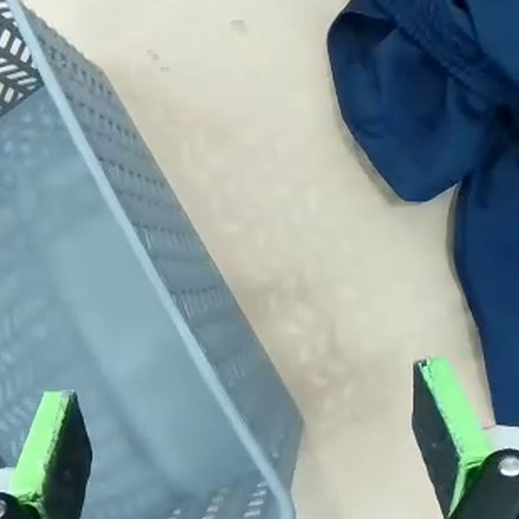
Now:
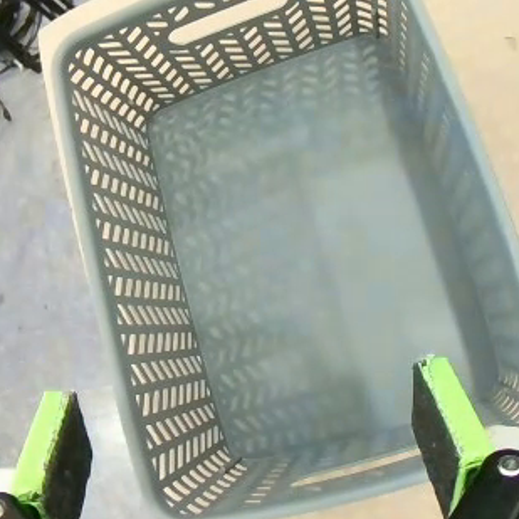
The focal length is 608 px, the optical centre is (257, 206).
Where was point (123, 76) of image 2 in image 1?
out of view
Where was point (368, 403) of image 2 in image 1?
[163, 475]
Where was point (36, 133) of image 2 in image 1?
out of view
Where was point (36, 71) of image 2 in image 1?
out of view
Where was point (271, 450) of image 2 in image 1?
out of view
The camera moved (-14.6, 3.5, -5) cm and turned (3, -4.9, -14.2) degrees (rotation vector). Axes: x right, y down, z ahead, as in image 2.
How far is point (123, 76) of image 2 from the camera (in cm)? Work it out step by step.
Same point in image 1: out of view, so can't triangulate
Estimated depth ≈ 41.9 cm
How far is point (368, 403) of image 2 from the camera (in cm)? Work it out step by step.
Same point in image 1: (163, 475)
Lens distortion: too large to triangulate
Estimated depth ≈ 39.8 cm
